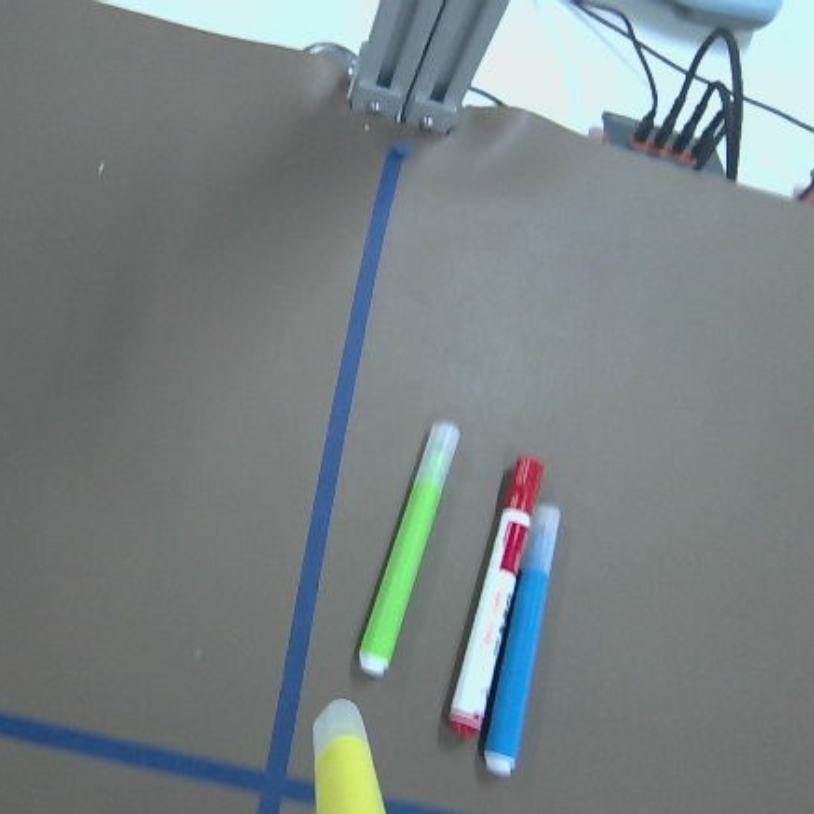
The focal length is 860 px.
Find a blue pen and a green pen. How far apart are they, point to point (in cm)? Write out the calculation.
Blue pen: at (511, 699), depth ~ 42.9 cm
Green pen: at (386, 619), depth ~ 42.8 cm
Offset in the image plane ~ 7.4 cm
Depth offset = 42.9 - 42.8 = 0.1 cm
Straight-line distance = sqrt(offset in the image plane**2 + depth offset**2) = sqrt(7.4**2 + 0.1**2) = 7.4 cm
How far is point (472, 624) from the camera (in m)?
0.448
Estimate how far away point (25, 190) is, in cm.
47.6
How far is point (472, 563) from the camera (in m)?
0.457
